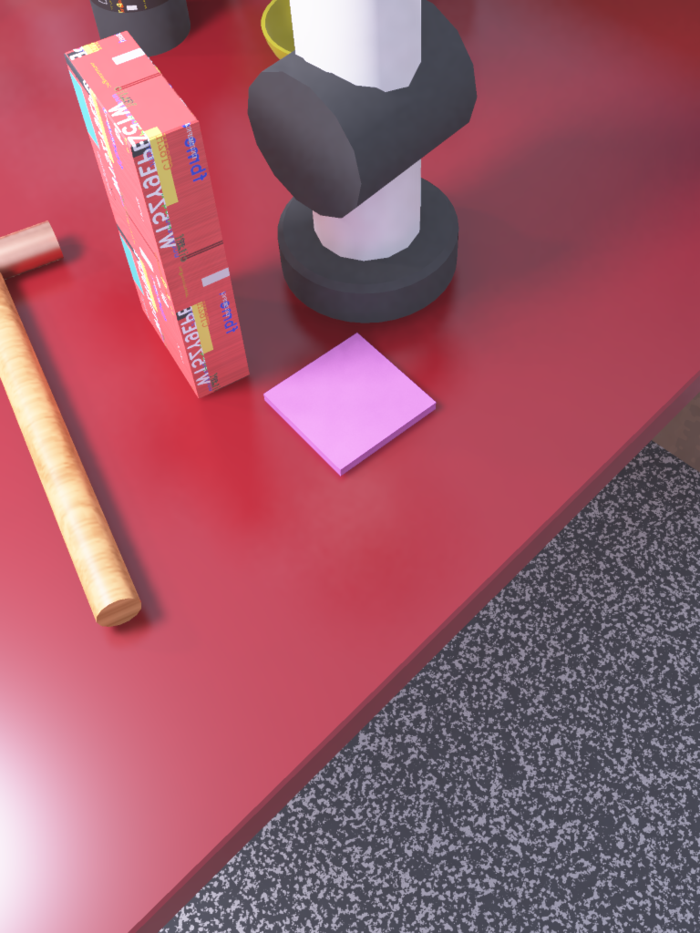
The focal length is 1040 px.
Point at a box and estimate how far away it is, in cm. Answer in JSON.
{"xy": [162, 207], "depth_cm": 52.0}
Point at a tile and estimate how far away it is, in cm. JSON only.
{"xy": [349, 403], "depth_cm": 62.8}
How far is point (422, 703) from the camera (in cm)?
124.9
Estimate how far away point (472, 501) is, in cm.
59.3
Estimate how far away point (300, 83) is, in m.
0.545
